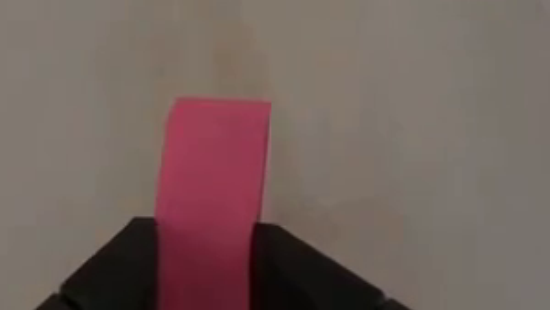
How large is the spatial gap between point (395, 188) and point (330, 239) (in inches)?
0.88

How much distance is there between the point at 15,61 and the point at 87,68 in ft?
0.071

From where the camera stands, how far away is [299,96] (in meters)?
0.171

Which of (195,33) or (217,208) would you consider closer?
(217,208)

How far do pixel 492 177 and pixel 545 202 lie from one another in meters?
0.015

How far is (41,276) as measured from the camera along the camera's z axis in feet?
0.525

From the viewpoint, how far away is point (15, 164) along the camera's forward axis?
162 millimetres

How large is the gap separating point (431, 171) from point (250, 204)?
0.262ft

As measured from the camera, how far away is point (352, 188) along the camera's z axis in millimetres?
170

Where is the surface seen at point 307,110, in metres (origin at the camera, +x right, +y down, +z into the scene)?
(0.008, -0.012, 0.171)

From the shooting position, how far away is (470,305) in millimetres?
171

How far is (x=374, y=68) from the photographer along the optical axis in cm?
17.3

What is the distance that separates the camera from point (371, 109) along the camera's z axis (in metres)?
0.172

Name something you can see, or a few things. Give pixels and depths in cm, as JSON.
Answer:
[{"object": "pink eraser", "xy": [213, 155], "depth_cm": 11.0}]

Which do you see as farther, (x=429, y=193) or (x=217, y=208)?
(x=429, y=193)

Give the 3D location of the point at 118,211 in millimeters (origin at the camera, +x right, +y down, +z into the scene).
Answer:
(-44, 16, 164)

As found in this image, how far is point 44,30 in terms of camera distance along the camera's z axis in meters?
0.165

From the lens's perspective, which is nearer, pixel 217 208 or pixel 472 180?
pixel 217 208
